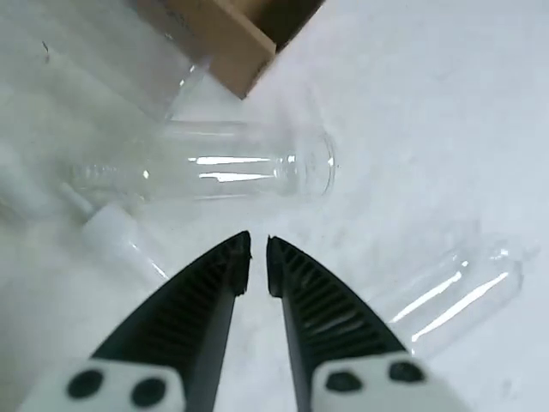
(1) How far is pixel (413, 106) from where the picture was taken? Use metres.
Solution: Maybe 0.273 m.
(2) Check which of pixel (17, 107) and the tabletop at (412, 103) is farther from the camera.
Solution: The tabletop at (412, 103) is further.
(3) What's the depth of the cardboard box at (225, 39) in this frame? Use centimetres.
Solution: Somewhere near 17.7 cm.
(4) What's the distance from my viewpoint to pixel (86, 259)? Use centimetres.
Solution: About 18.6 cm from the camera.
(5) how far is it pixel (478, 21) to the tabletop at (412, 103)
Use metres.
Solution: It's about 0.113 m.
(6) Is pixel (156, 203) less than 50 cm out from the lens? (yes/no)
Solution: Yes
